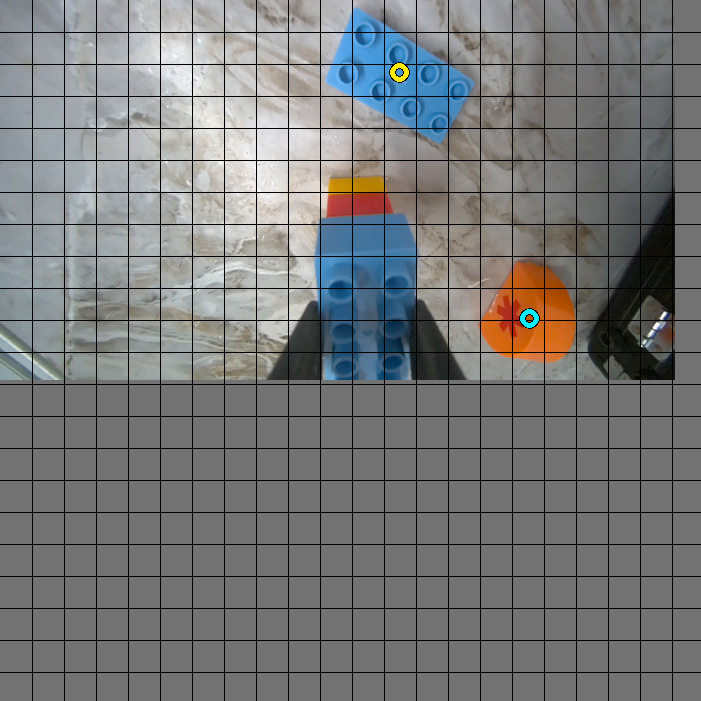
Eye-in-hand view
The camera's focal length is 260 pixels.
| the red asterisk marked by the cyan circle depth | 17.2 cm |
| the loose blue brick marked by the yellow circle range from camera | 11.9 cm |
